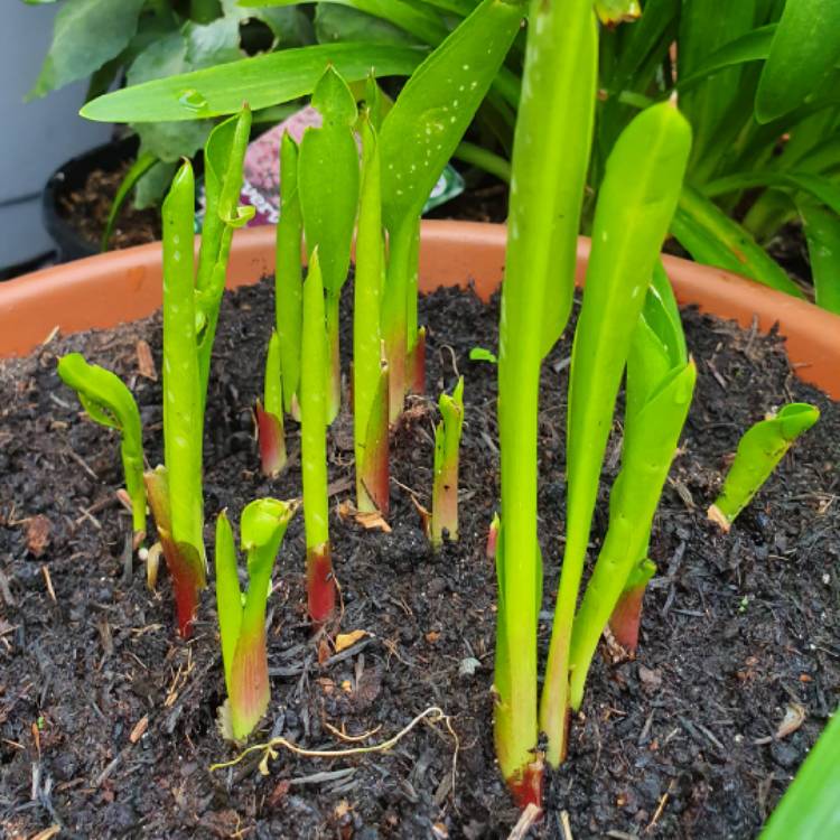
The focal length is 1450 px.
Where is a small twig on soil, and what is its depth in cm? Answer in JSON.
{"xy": [339, 753], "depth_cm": 46.5}
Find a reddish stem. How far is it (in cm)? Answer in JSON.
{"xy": [319, 582], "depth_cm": 49.6}
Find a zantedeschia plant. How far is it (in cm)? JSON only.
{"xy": [314, 449], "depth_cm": 45.7}
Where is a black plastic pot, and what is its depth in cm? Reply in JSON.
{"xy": [77, 182], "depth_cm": 100.3}
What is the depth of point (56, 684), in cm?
50.8
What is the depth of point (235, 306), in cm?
69.2
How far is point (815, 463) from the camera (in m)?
0.60
